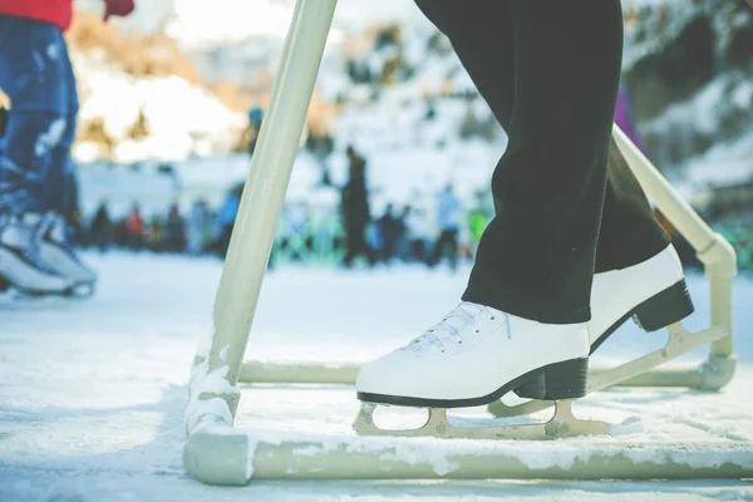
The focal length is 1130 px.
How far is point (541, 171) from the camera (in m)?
1.188
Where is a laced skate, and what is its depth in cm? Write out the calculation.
Pixel: (467, 385)
Endpoints: (357, 383), (585, 365)
Apparent span = sqrt((585 - 357)^2 + (383 - 365)^2) = 229 px
Physical span: about 24.2 cm
Distance from the camera = focal length * physical span / apparent span = 1130 * 24.2 / 229 = 119.4 cm
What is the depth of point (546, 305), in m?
1.195
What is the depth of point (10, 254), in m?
2.946
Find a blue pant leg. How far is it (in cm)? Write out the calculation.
Pixel: (62, 151)
Endpoints: (60, 213), (64, 43)
Apparent span = sqrt((64 - 60)^2 + (213 - 43)^2) = 170 px
Physical span: about 47.9 cm
Distance from the camera = focal length * physical span / apparent span = 1130 * 47.9 / 170 = 318.4 cm
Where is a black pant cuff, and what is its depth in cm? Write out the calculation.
Pixel: (526, 306)
Endpoints: (463, 294), (589, 320)
Apparent span = sqrt((589 - 463)^2 + (320 - 294)^2) = 129 px
Physical span: about 13.5 cm
Distance from the camera = focal length * physical span / apparent span = 1130 * 13.5 / 129 = 118.3 cm
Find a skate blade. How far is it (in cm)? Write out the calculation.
Pixel: (496, 432)
Endpoints: (353, 427), (609, 427)
Apparent span = 609 - 353 = 256 px
Physical span: about 28.0 cm
Distance from the camera = focal length * physical span / apparent span = 1130 * 28.0 / 256 = 123.6 cm
